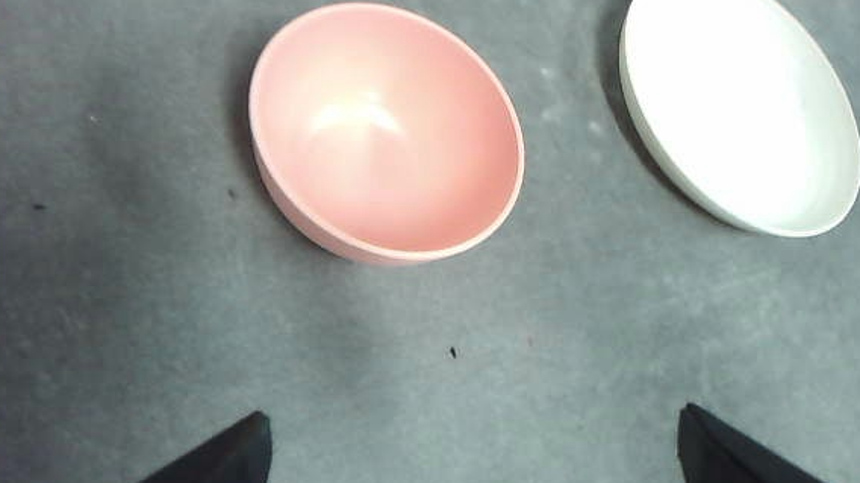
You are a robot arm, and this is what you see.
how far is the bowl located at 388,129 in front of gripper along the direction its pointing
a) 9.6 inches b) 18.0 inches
a
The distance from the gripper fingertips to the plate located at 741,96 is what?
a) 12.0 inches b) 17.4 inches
b
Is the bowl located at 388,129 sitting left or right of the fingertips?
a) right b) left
b
